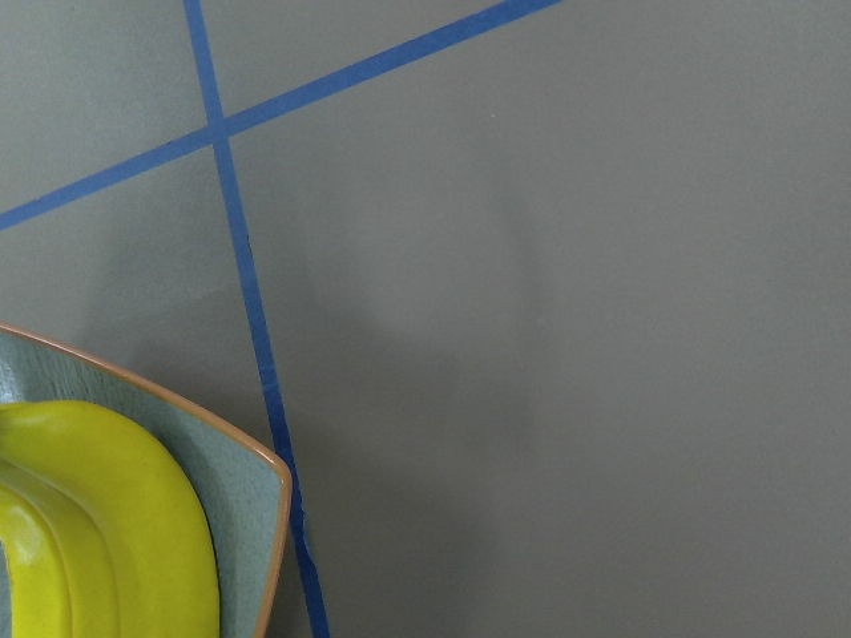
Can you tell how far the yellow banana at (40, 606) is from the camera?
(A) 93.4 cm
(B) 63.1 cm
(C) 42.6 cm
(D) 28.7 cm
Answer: (D) 28.7 cm
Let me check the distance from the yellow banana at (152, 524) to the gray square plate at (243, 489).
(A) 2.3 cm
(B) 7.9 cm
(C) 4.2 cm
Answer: (C) 4.2 cm
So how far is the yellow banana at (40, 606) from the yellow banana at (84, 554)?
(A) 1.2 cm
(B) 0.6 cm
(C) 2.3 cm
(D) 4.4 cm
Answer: (D) 4.4 cm
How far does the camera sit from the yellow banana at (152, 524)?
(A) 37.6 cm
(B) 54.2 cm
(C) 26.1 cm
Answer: (C) 26.1 cm
